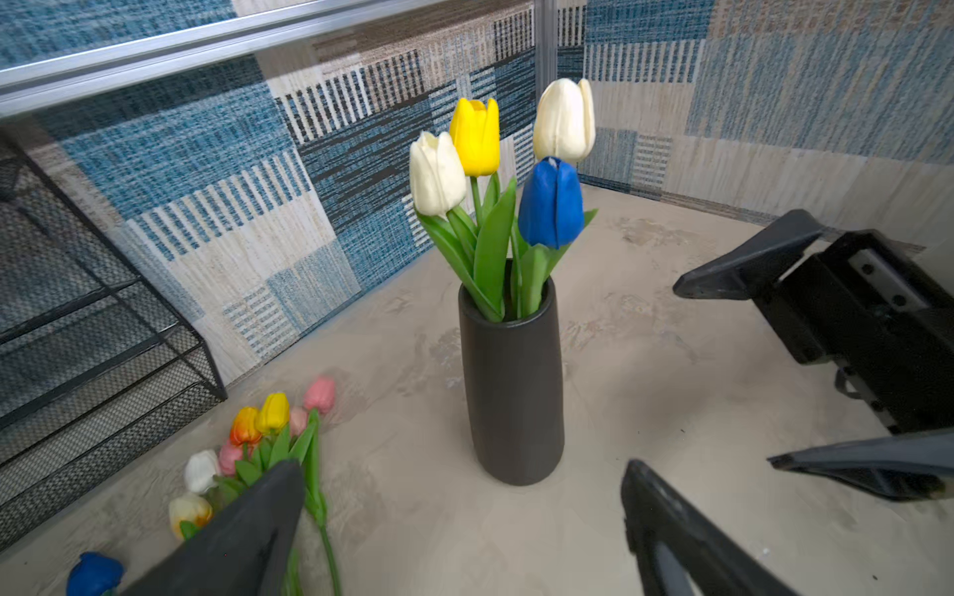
Left of the end effector or right of it, where's the yellow tulip at [475, 125]?
Answer: right
How far to the left or right of where the gripper is pointing is the black vase at [512, 350] in m?
Answer: 0.038 metres to the right
Is the pink tulip at [319, 396] located at the right of the gripper, in this picture? Reply YES or NO.
Answer: NO
in gripper-cam coordinates, is the yellow tulip at [475, 125] an up move or a down move?
Answer: up
Forward distance along the gripper's axis, fingertips to the pink tulip at [319, 396] in m?
Answer: 0.269 metres
